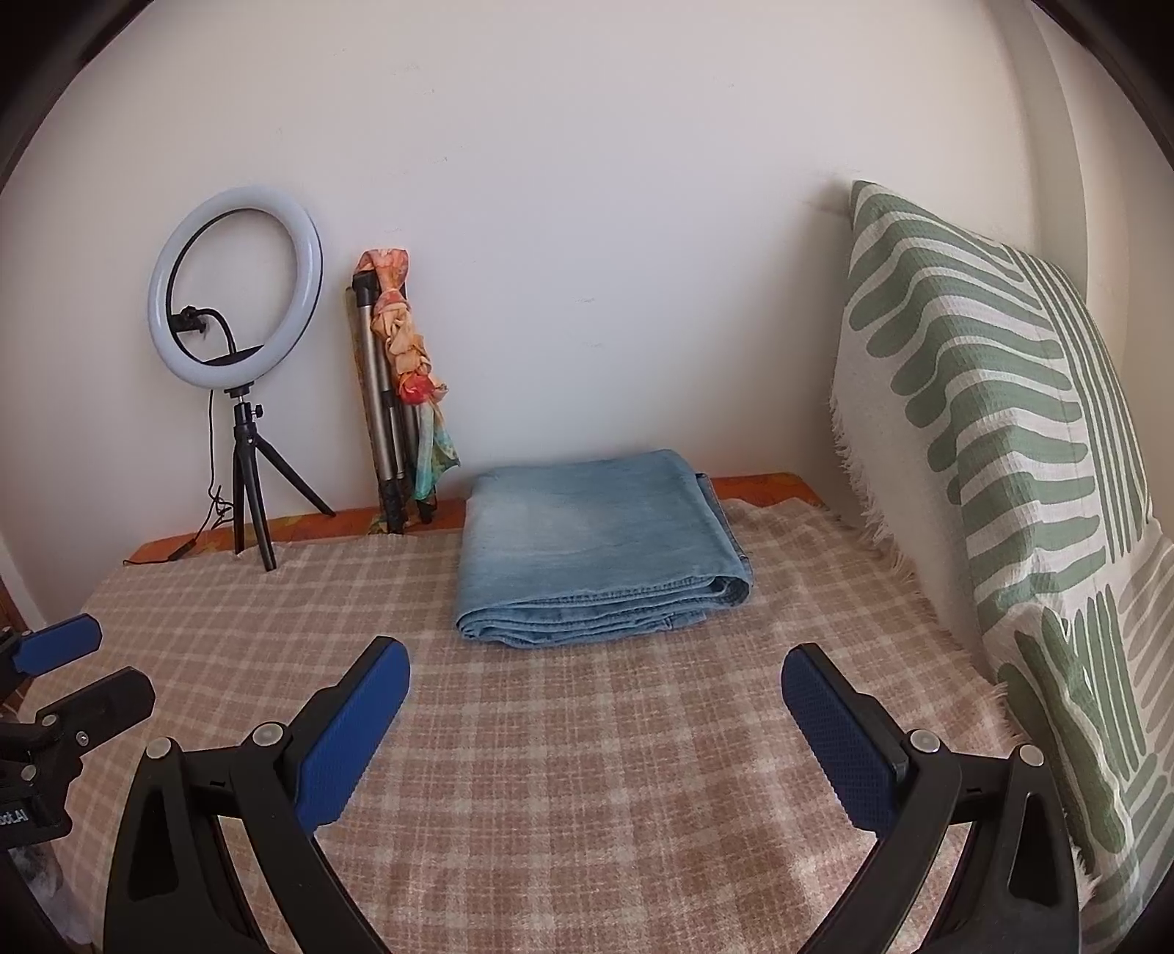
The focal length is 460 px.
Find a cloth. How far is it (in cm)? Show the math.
Location: (593, 551)
Opposite edges: (461, 564), (731, 534)
Size in the image = √((731 − 461)² + (564 − 534)²) = 272 px
Physical size ≈ 23.4 cm
Distance from the camera = focal length × physical size / size in the image = 460 × 23.4 / 272 = 39.6 cm
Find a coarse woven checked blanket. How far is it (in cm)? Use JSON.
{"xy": [637, 793], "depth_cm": 23.2}
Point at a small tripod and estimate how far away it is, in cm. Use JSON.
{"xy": [250, 442], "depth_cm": 42.5}
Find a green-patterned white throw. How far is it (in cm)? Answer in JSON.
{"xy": [984, 494], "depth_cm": 29.5}
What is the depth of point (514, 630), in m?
0.333
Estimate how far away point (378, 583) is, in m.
0.417
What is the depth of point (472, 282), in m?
0.443
